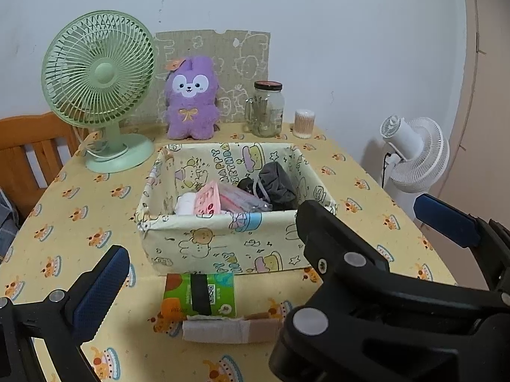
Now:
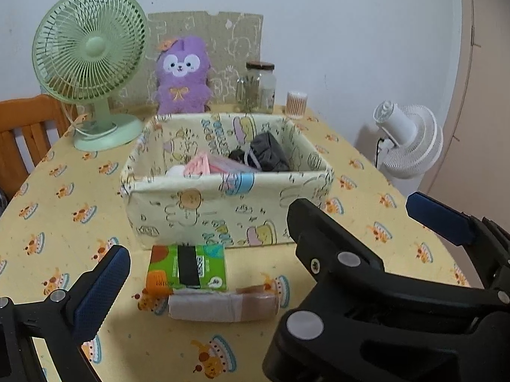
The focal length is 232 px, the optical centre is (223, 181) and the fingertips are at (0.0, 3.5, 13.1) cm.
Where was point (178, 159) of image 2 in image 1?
[189, 186]
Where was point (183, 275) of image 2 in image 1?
[195, 302]
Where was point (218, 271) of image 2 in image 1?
[228, 299]
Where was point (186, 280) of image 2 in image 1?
[199, 307]
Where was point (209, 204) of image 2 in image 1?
[219, 240]
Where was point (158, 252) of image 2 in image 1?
[173, 280]
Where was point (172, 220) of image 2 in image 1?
[186, 253]
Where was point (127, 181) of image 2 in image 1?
[143, 220]
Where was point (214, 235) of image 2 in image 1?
[224, 265]
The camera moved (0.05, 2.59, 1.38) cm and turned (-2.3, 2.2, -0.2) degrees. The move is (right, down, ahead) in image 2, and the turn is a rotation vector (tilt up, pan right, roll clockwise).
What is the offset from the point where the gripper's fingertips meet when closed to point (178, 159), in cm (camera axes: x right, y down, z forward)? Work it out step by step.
In image 1: (189, 186)
Lens distortion: small
Corrected for the turn = (189, 186) rotated by (2.3, -2.2, 0.2) degrees = (180, 177)
Disparity in y = 177 − 159 = 18 px
Pixels from centre = 177 − 181 = -4 px
Depth = (focal length × move down − pixels from centre × move ahead) / disparity = (232 × 2.59 − (-4) × 1.38) / 18 = (600.88 − (-5.52)) / 18 = 606.4 / 18 = 33.7 cm
Right of the camera ≈ -6.8 cm
Down from the camera ≈ -3.2 cm
Offset = (right, down, depth) − fingertips = (-6.8, -3.2, 33.7) − (0.0, 3.5, 13.1) = (-6.8, -6.7, 20.6) cm
Would the fingertips close on that exact spot? no
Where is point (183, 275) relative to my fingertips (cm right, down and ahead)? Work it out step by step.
In image 1: (195, 302)
Lens distortion: too large to triangulate
Depth ≈ 18.9 cm
Right of the camera ≈ -3.6 cm
Down from the camera ≈ 8.3 cm
Offset = (right, down, depth) − fingertips = (-3.6, 8.3, 18.9) − (0.0, 3.5, 13.1) = (-3.6, 4.8, 5.8) cm
Would the fingertips close on that exact spot? no
